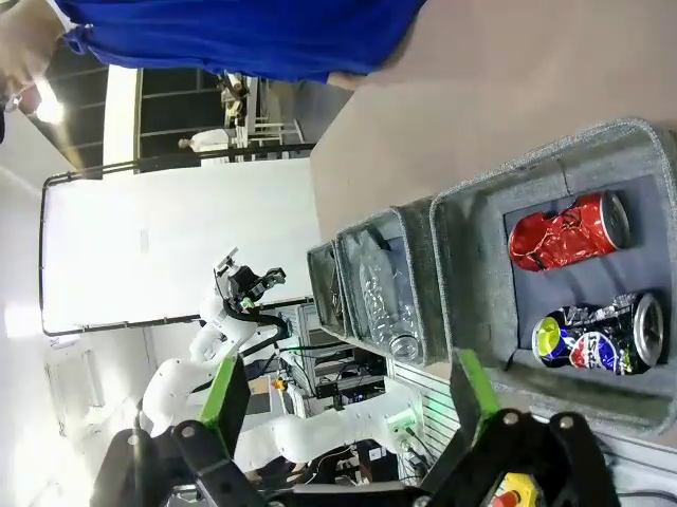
I need to know: is the basket at column 464, row 265 over 0.94 metres from the camera?
no
What's nearer the camera in this picture, point column 502, row 436 or the red can at column 569, row 231?
point column 502, row 436
Between the dark can at column 592, row 335 and the red can at column 569, row 231, what's the distance, in metres? Number only.
0.092
